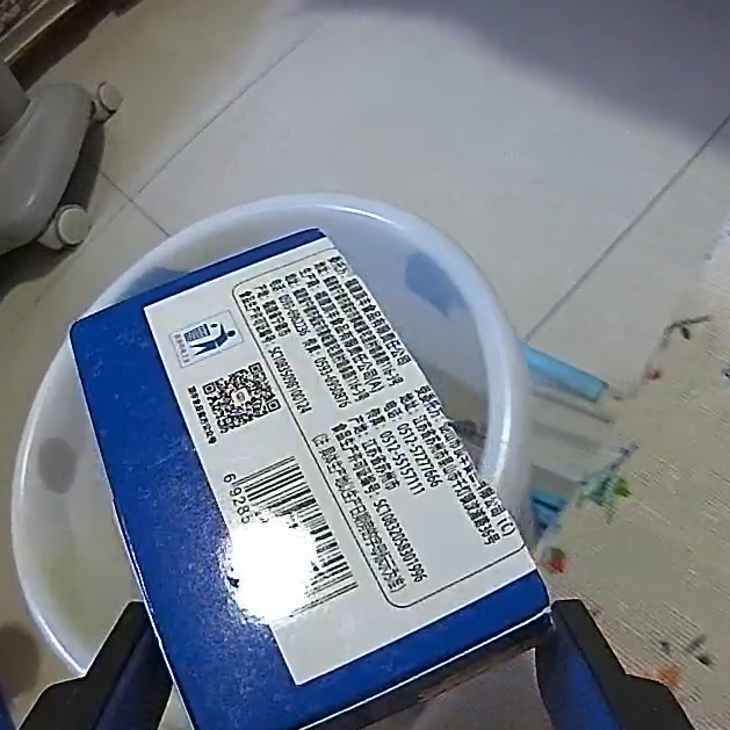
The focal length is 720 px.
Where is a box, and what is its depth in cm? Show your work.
Location: (324, 550)
Endpoints: (132, 561), (449, 425)
Size in pixels = sqrt((449 - 132)^2 + (561 - 425)^2) = 345 px
Real size: about 5.5 cm
Distance from the camera = focal length * real size / size in pixels = 720 * 5.5 / 345 = 11.5 cm
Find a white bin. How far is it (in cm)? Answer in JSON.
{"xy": [375, 246], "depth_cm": 24.7}
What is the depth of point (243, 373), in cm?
12.2
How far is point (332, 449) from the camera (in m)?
0.11
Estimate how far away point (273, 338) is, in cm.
12.6
